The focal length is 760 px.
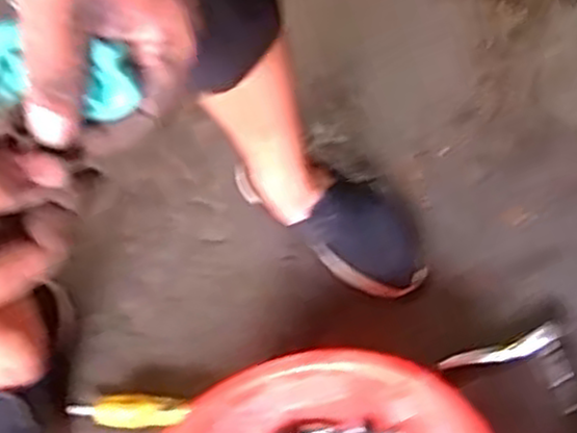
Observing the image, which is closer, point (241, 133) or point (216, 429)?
point (216, 429)

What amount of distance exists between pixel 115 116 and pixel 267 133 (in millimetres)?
530

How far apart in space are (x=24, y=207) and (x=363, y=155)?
703mm

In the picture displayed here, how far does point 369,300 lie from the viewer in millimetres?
958

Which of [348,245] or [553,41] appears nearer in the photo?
[348,245]

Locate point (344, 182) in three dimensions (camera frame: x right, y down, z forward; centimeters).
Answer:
(8.0, -4.4, 101.3)

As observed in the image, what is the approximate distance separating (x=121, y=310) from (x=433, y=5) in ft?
2.133

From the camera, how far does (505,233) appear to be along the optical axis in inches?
38.12

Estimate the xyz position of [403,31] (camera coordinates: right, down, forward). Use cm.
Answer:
(18.4, -28.7, 118.0)

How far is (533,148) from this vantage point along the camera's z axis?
3.317 ft

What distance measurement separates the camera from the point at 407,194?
1.010 metres

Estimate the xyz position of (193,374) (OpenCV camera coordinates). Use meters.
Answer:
(-0.103, 0.192, 0.975)

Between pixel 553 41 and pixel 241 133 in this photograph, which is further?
pixel 553 41

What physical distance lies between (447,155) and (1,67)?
2.392 ft

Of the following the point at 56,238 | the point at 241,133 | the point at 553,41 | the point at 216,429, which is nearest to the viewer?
the point at 56,238

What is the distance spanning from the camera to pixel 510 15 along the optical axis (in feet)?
3.788

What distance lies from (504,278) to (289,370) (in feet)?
1.015

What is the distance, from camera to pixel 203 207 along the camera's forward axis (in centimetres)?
106.3

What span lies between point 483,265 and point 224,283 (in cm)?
33.4

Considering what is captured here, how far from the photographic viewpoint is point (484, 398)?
855mm

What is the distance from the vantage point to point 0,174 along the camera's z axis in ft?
1.253

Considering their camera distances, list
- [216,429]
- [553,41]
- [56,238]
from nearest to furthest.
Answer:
[56,238] < [216,429] < [553,41]

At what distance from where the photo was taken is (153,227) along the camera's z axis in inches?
41.76
